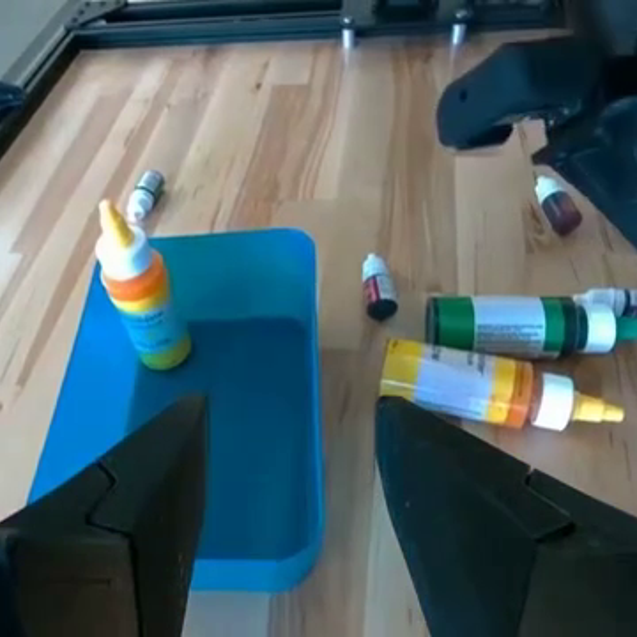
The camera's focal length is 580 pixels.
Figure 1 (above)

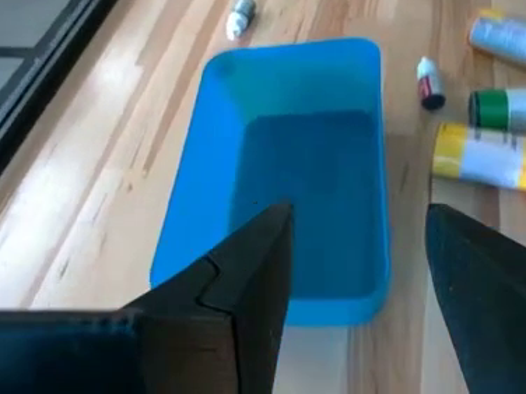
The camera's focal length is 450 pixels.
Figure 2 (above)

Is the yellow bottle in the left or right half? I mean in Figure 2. right
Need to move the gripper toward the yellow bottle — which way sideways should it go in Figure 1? left
